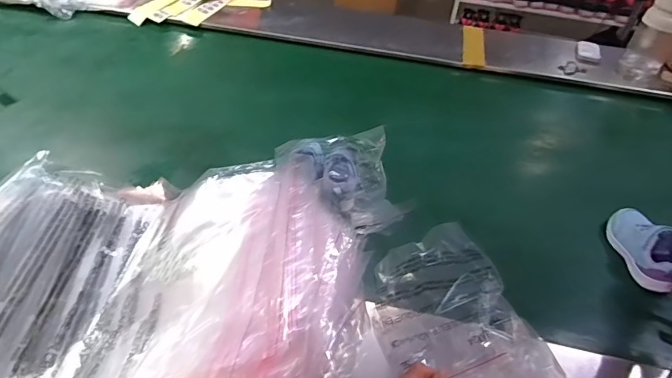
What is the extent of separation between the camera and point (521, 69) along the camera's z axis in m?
1.136

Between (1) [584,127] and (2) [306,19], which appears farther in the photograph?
(2) [306,19]

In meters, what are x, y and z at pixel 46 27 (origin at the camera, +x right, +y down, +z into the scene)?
(-0.791, -0.442, 1.161)

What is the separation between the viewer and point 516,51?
1.161m

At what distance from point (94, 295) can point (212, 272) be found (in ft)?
0.472

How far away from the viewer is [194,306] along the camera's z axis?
431mm

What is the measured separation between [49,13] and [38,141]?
51.6 centimetres

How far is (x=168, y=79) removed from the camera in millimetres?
1100

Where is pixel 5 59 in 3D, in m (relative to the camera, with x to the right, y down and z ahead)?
(-0.759, -0.298, 0.977)

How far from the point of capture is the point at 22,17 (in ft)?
3.828

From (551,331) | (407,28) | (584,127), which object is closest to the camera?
(551,331)

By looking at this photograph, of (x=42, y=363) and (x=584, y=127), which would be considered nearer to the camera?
(x=42, y=363)

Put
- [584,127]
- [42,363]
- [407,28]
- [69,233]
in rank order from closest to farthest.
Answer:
[42,363]
[69,233]
[584,127]
[407,28]

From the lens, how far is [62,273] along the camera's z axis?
1.598 ft

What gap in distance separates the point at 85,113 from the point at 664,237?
1.166m

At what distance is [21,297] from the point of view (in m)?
0.459

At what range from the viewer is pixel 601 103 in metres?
1.034

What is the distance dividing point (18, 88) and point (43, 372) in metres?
0.794

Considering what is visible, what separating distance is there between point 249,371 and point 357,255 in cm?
18.0

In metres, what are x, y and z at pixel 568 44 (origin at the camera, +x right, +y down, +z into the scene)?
(0.638, -0.397, 1.152)

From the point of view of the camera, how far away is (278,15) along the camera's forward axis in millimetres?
1253

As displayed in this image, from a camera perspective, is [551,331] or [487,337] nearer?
[487,337]

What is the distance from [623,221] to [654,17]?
61.3cm
